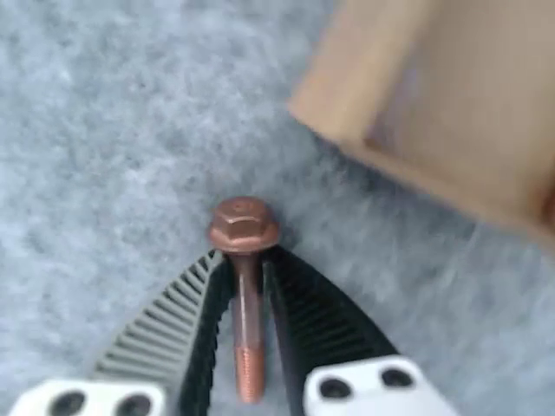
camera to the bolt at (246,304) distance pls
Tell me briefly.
Approximately 11.7 cm.
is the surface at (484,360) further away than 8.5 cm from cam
Yes
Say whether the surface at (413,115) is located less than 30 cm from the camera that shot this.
Yes
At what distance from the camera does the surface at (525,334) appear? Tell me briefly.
Roughly 15.0 cm.
